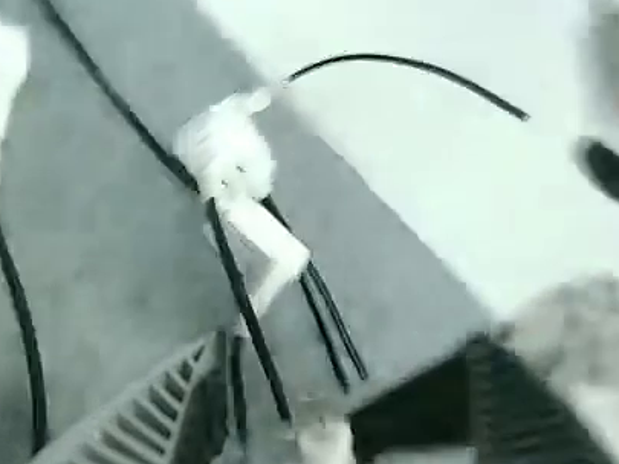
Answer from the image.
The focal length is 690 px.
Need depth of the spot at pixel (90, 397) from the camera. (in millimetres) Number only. 236
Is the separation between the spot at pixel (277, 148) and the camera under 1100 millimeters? Yes.
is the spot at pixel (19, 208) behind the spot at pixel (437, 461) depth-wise Yes.
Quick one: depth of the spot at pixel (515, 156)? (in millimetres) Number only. 557
